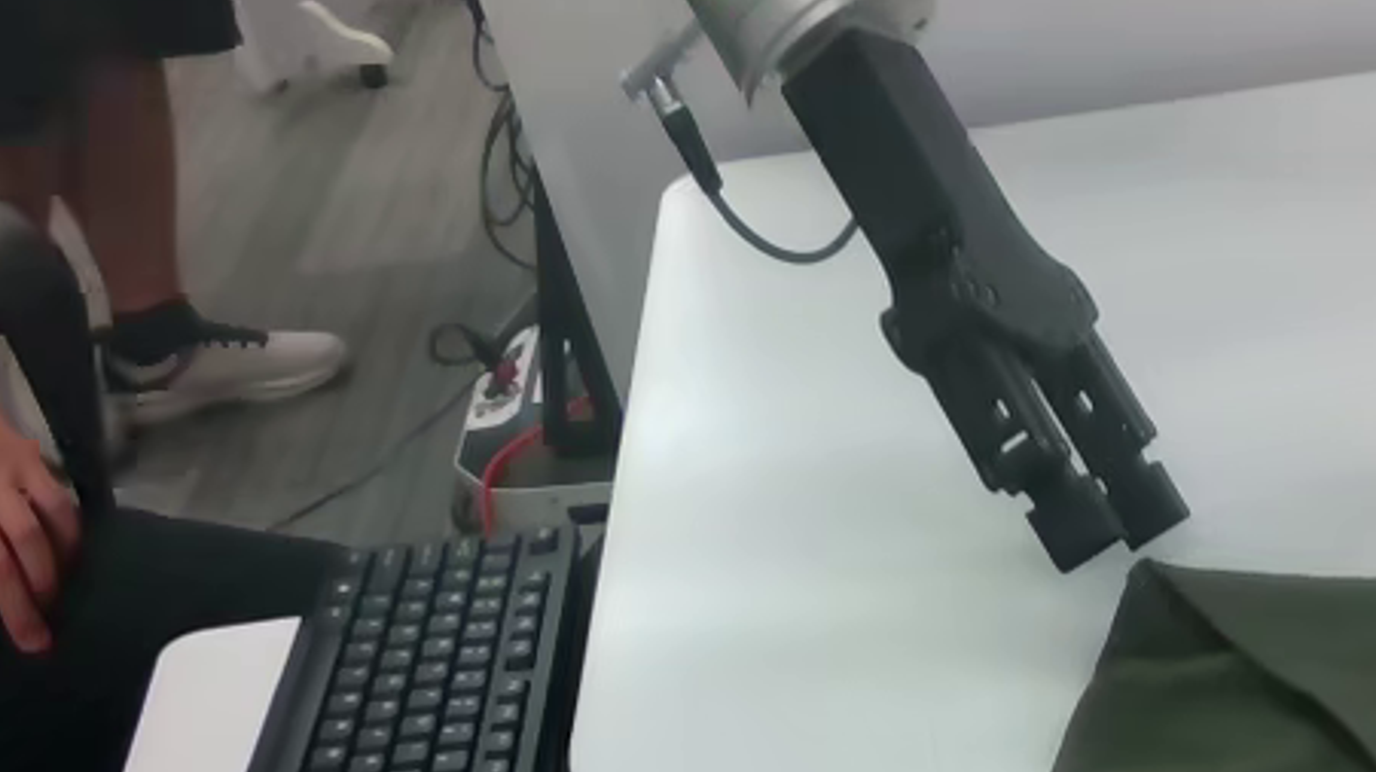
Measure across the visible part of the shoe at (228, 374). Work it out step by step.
True span ≈ 9.2 cm
Edge pixels: (218, 325), (234, 402)
Span in pixels = sqrt((234 - 218)^2 + (402 - 325)^2) = 79 px
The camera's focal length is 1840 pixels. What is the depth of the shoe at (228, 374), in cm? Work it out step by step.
Distance = focal length * true span / span in pixels = 1840 * 9.2 / 79 = 214.3 cm
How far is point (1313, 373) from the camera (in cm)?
58.1
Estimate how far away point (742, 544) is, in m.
0.557
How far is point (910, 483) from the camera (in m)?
0.568
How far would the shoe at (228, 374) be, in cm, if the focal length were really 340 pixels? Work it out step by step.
Distance = focal length * true span / span in pixels = 340 * 9.2 / 79 = 39.6 cm
